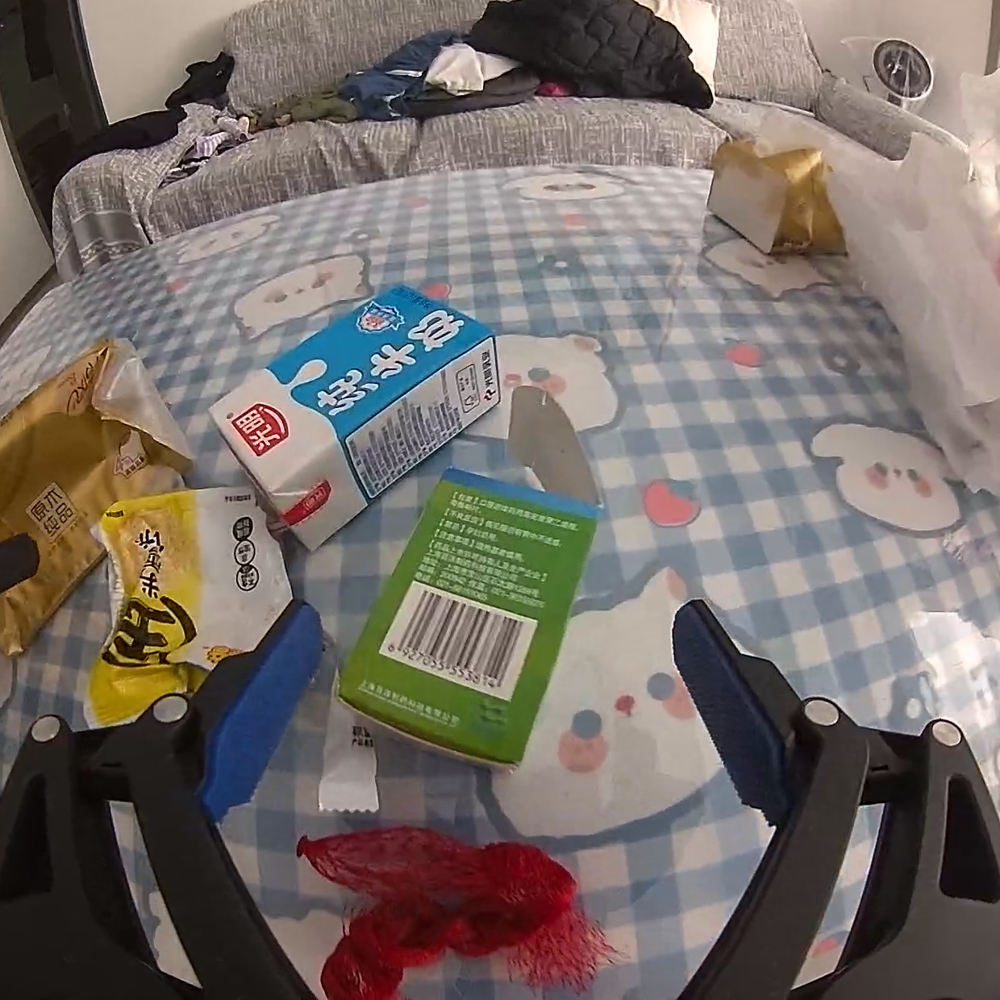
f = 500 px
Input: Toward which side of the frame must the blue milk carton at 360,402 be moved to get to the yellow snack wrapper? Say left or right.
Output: left
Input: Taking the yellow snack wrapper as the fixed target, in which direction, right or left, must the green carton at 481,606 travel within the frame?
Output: left
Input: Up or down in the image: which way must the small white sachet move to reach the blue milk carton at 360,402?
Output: up
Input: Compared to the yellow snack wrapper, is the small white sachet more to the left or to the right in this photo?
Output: right
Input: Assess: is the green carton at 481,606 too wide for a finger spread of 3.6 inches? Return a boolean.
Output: False
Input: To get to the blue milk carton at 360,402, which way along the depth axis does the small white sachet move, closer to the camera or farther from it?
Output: farther
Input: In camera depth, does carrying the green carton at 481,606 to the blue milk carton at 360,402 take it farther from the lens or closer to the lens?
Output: farther
